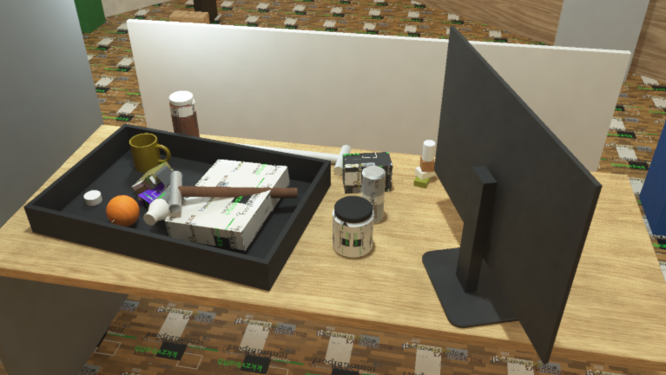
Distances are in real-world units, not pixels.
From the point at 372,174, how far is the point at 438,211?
217 mm

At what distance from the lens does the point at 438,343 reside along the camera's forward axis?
1.974m

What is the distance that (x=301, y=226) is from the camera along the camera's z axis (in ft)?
4.632

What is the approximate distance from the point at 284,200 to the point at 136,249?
14.69 inches

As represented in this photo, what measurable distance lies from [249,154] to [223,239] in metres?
0.319

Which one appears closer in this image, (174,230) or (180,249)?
(180,249)

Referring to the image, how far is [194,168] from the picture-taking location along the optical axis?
5.400 ft

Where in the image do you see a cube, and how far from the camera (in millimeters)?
(164,174), 1480 millimeters

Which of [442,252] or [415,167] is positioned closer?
[442,252]

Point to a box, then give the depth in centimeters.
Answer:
(230,213), 138.5 centimeters

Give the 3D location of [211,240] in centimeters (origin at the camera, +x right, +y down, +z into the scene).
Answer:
(-26.9, 11.8, 136.9)

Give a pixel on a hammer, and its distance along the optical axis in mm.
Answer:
(218, 192), 1420 mm

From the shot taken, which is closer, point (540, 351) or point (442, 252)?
point (540, 351)

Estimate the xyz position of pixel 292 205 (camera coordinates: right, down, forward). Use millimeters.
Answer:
(-100, 44, 1515)

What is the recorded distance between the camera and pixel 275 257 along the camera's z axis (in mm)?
1277

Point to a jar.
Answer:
(352, 226)

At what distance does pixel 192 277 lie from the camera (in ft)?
4.309

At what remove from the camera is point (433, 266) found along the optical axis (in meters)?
1.327

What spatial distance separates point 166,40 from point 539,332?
1478 millimetres

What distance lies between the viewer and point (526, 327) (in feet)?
3.470

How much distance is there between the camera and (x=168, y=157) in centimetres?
162.1
